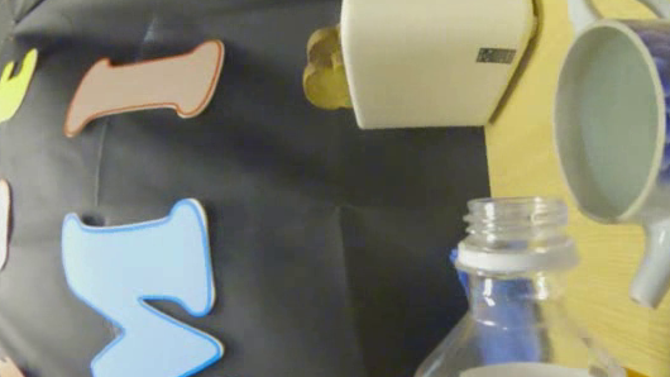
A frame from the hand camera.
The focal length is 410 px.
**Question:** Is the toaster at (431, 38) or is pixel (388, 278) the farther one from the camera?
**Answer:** Pixel (388, 278)

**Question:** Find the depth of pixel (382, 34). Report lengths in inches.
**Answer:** 10.8 in

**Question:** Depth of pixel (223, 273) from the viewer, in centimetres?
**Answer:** 46.4 cm

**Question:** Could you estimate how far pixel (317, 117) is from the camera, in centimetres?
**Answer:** 49.8 cm

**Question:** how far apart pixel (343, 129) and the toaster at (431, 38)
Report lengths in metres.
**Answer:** 0.227 m

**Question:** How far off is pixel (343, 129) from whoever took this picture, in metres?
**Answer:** 0.488 m

